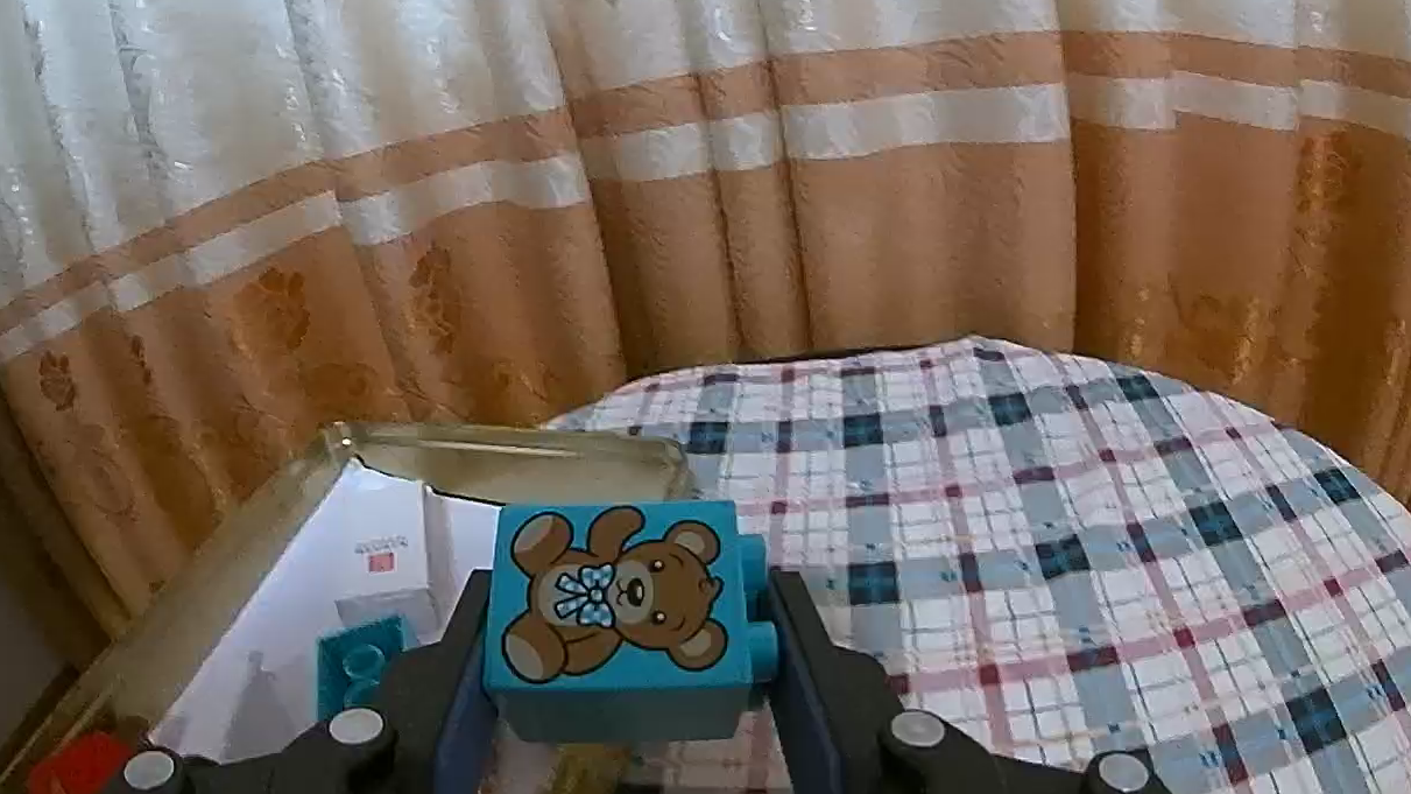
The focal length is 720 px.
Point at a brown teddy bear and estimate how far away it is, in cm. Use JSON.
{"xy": [599, 598], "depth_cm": 10.1}
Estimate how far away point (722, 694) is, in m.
0.09
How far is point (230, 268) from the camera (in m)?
0.54
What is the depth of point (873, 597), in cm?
26.5
